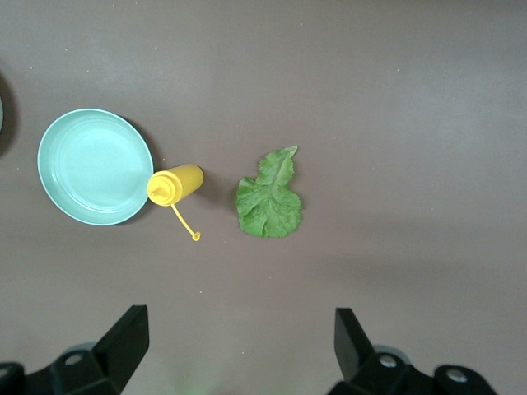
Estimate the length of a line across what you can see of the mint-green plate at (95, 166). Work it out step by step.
True span ~ 19.8 cm
Opposite edges: (82, 221), (107, 111)
Span in the image = sqrt((107 - 82)**2 + (221 - 111)**2) = 113 px
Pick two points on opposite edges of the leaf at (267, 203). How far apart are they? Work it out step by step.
True span ~ 14.1 cm
Opposite edges: (265, 158), (270, 236)
Span in the image = sqrt((270 - 265)**2 + (236 - 158)**2) = 78 px
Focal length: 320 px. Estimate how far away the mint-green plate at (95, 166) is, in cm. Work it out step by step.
Depth = focal length * true span / span in the image = 320 * 19.8 / 113 = 56.1 cm
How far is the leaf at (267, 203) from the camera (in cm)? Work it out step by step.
Depth = focal length * true span / span in the image = 320 * 14.1 / 78 = 57.8 cm
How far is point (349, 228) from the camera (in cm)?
56.9
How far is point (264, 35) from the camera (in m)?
0.507
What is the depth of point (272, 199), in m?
0.554
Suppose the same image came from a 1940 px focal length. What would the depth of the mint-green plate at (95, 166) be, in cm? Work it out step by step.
Depth = focal length * true span / span in the image = 1940 * 19.8 / 113 = 339.9 cm
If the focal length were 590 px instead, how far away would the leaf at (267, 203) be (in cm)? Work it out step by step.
Depth = focal length * true span / span in the image = 590 * 14.1 / 78 = 106.7 cm
